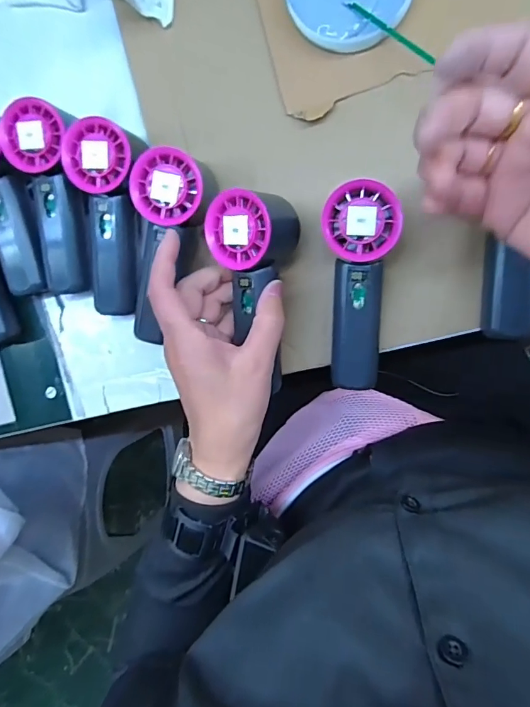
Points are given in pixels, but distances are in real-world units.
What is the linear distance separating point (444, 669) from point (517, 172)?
0.219 meters

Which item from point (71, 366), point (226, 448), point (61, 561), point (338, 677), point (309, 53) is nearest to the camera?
point (338, 677)

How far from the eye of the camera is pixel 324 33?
336mm

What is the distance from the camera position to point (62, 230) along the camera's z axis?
38.4 cm

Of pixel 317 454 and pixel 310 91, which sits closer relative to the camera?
pixel 310 91

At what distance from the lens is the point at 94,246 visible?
1.242 ft

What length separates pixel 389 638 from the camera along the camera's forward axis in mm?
196

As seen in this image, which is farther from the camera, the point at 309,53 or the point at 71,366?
the point at 71,366

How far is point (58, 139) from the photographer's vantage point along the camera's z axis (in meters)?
0.353

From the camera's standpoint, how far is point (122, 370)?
16.56 inches

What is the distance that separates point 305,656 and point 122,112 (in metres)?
0.425

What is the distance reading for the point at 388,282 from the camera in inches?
14.25

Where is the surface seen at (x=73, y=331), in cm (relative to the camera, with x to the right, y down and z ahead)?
(-17.9, -2.2, 42.6)

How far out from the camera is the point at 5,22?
40.5 cm

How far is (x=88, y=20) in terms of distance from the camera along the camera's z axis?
0.386 meters

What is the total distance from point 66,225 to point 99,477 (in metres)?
0.577

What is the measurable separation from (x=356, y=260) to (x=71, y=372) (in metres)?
0.287

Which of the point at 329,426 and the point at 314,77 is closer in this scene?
the point at 314,77

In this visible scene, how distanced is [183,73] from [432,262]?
0.893ft

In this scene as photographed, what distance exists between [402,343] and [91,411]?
0.295 meters

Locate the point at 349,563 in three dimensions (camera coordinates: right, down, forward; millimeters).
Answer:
(44, 105, 227)

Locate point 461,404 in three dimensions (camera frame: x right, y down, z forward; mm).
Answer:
(189, 48, 415)

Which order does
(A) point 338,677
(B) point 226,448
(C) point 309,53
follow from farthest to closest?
1. (C) point 309,53
2. (B) point 226,448
3. (A) point 338,677
